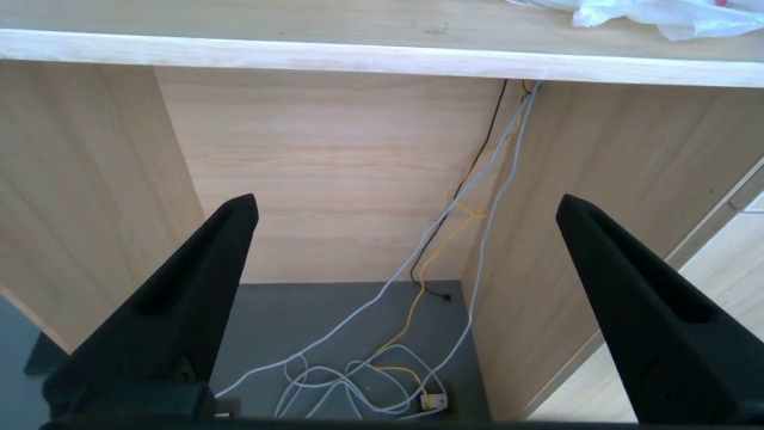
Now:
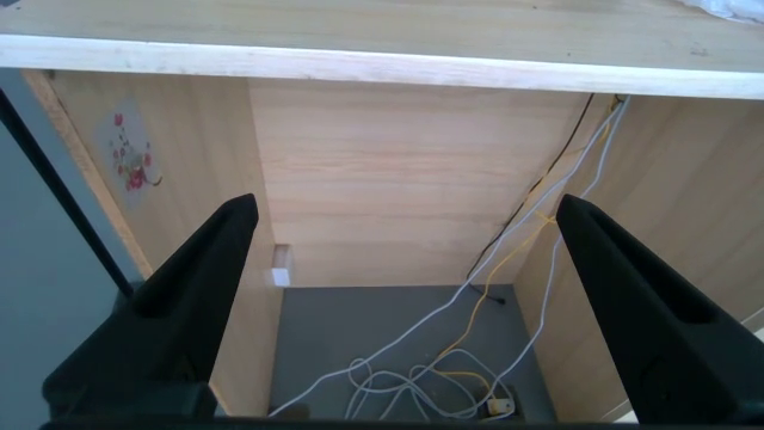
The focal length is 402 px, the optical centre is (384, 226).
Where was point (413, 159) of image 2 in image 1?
[335, 153]
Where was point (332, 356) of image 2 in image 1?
[270, 349]
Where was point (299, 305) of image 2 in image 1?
[243, 299]
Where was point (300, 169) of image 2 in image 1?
[223, 163]
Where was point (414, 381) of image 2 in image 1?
[349, 376]
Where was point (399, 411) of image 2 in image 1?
[330, 406]
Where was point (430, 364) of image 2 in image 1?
[367, 360]
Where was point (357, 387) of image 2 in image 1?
[290, 382]
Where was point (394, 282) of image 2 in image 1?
[340, 278]
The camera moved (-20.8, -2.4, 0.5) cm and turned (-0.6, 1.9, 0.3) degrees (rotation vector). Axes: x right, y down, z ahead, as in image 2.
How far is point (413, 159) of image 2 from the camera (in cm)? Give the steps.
In image 1: (335, 153)
Lens distortion: small
Without the rotation = (335, 153) rotated by (0.6, -1.9, -0.3) degrees = (321, 149)
Disparity in x = 321 - 413 = -92 px
Pixels from centre = 321 - 384 = -63 px
Depth = (focal length * move right - pixels from centre * move ahead) / disparity = (402 * (-20.8) - (-63) * 0.5) / (-92) = (-8361.6 - (-31.5)) / (-92) = -8330.1 / (-92) = 90.5 cm
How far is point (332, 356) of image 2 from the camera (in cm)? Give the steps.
In image 1: (270, 349)
Lens distortion: small
Without the rotation = (270, 349) rotated by (0.6, -1.9, -0.3) degrees = (256, 346)
Disparity in x = 256 - 332 = -76 px
Pixels from centre = 256 - 384 = -128 px
Depth = (focal length * move right - pixels from centre * move ahead) / disparity = (402 * (-20.8) - (-128) * 0.5) / (-76) = (-8361.6 - (-64)) / (-76) = -8297.6 / (-76) = 109.2 cm
